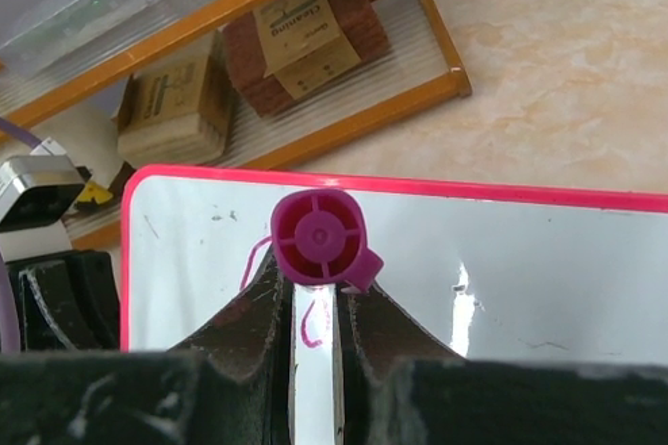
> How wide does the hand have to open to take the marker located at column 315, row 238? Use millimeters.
18 millimeters
